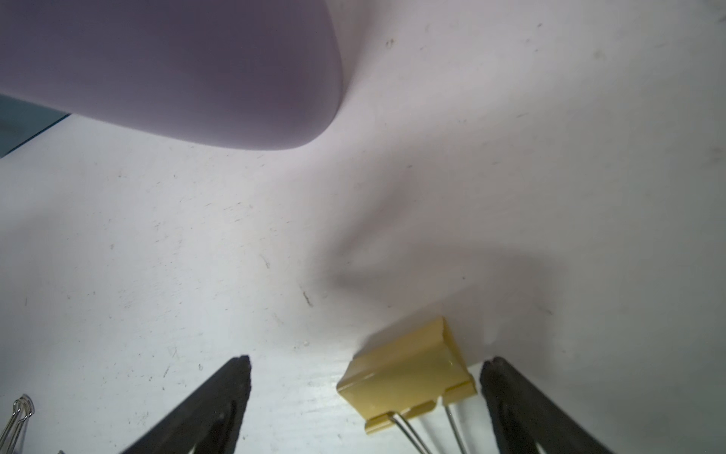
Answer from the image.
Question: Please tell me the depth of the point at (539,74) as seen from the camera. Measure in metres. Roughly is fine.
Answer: The camera is 0.10 metres from the point at (539,74).

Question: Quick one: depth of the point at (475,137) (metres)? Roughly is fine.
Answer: It's roughly 0.11 metres from the lens.

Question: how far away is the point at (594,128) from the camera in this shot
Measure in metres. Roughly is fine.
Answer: Depth: 0.09 metres.

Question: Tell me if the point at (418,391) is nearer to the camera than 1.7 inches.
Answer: no

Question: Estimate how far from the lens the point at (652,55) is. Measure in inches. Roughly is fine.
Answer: That's 3 inches.

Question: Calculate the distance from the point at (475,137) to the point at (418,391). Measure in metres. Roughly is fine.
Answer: It's about 0.10 metres.

